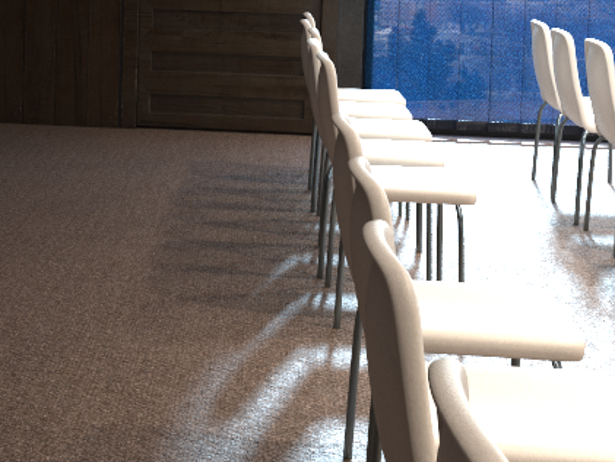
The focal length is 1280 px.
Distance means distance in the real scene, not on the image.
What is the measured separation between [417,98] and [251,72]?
113cm

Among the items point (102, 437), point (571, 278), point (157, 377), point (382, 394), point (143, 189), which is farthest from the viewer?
point (143, 189)

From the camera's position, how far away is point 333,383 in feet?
13.0

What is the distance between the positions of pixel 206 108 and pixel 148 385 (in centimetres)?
482

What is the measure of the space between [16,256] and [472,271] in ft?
5.96

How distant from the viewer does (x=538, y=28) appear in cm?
689

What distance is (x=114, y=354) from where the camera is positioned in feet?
13.4

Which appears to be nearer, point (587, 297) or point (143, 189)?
point (587, 297)

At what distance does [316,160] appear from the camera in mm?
6206

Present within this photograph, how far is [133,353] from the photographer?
410 centimetres

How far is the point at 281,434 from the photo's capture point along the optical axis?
3.55 meters

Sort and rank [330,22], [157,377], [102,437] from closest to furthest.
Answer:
[102,437], [157,377], [330,22]

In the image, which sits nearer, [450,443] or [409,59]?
[450,443]

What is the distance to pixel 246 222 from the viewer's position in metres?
5.94

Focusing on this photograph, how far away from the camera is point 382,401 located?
1.81 meters

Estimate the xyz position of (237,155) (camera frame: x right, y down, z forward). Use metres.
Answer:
(-0.41, -0.44, 7.66)

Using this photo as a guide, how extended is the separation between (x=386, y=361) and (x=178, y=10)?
6821 millimetres

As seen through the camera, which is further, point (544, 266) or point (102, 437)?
point (544, 266)

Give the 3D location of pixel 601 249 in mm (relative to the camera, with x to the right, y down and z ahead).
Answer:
(1255, 58, 5831)

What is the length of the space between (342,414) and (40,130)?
16.2 feet

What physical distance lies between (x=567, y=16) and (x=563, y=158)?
1.05 m

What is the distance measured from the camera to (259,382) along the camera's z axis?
392 cm

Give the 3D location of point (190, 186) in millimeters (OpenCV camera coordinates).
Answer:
(-602, -225, 6692)
